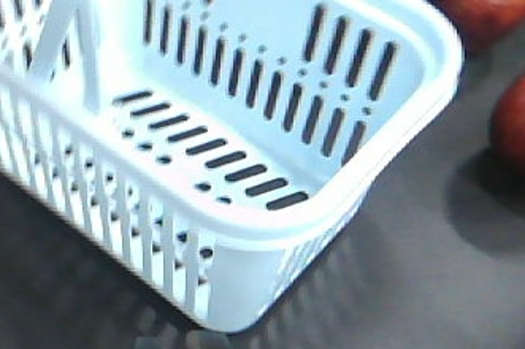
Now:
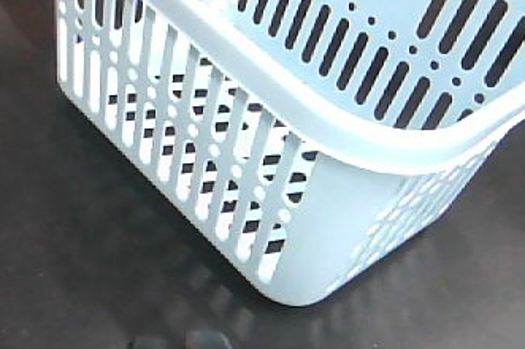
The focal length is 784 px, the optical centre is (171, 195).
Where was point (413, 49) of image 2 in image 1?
[302, 72]
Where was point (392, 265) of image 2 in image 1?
[316, 271]
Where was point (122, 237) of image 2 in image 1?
[72, 295]
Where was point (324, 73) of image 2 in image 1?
[232, 94]
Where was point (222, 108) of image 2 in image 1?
[131, 193]
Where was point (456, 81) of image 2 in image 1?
[344, 97]
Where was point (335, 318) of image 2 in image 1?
[270, 333]
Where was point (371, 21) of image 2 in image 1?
[262, 49]
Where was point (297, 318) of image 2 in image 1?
[237, 341]
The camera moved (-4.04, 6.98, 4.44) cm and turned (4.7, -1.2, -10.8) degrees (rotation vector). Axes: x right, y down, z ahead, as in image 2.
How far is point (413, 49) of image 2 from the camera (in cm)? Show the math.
In image 1: (302, 72)
Lens distortion: small
Corrected for the turn = (302, 72) rotated by (-4.7, 1.2, 10.8) degrees = (332, 165)
Shift in y = 165 - 49 = 116 px
Pixels from centre = 165 - 195 = -30 px
Depth = (focal length * move down - pixels from centre * move ahead) / shift = (784 * 6.98 - (-30) * 4.44) / 116 = (5472.32 - (-133.2)) / 116 = 5605.52 / 116 = 48.3 cm
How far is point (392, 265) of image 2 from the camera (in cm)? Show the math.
In image 1: (316, 271)
Lens distortion: small
Corrected for the turn = (316, 271) rotated by (-4.7, 1.2, 10.8) degrees = (312, 365)
Shift in y = 365 - 265 = 100 px
Pixels from centre = 365 - 195 = 170 px
Depth = (focal length * move down - pixels from centre * move ahead) / shift = (784 * 6.98 - 170 * 4.44) / 100 = (5472.32 - 754.8) / 100 = 4717.52 / 100 = 47.2 cm
